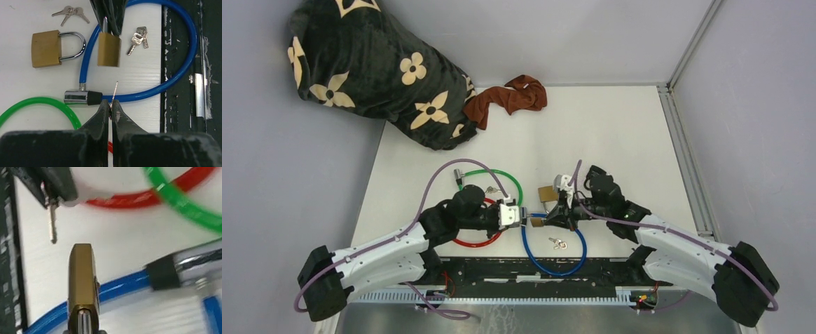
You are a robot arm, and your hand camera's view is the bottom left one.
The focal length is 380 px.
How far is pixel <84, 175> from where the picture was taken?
I'd say 32.2 cm.
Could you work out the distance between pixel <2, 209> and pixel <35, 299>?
Roughly 9.0 cm in a straight line.
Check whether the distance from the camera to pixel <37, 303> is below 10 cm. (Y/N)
N
